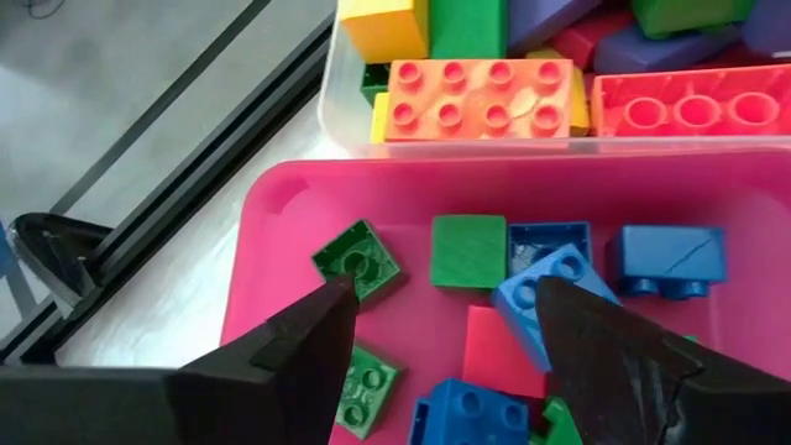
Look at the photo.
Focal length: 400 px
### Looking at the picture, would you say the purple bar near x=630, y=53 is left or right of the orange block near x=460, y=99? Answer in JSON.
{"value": "right"}

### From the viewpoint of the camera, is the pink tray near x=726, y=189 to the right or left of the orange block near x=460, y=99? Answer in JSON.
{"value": "right"}

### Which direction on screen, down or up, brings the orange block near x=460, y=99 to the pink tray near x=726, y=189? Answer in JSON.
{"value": "down"}

